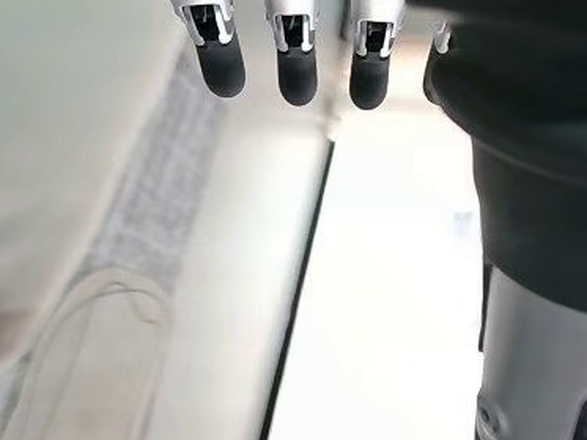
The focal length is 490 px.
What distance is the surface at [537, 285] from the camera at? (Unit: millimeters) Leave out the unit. 58
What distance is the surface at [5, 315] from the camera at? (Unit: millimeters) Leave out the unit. 553
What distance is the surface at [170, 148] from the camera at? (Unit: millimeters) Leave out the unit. 1248
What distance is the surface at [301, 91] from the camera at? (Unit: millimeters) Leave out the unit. 181
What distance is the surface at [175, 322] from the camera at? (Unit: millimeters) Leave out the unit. 1365
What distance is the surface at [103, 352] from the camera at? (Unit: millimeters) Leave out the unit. 1118
